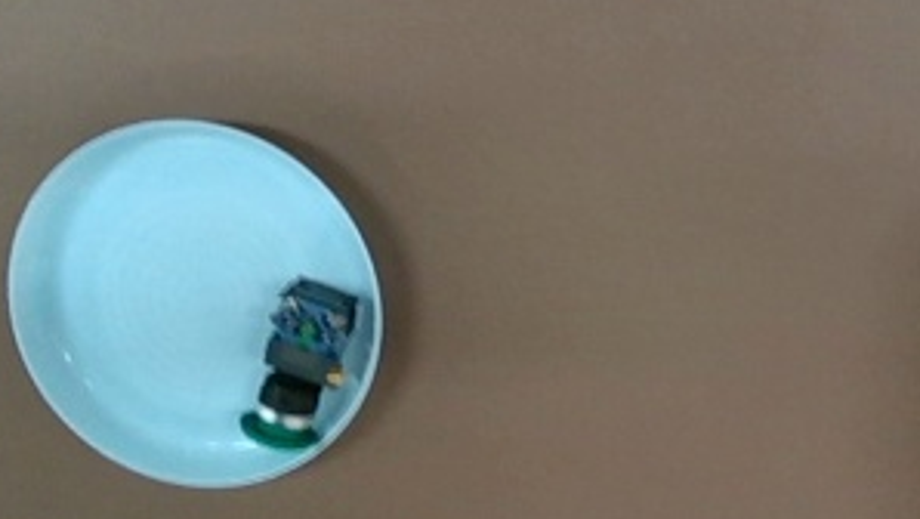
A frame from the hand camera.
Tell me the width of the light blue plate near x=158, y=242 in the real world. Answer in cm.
18.3cm.
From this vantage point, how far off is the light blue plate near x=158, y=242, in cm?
59.1cm.
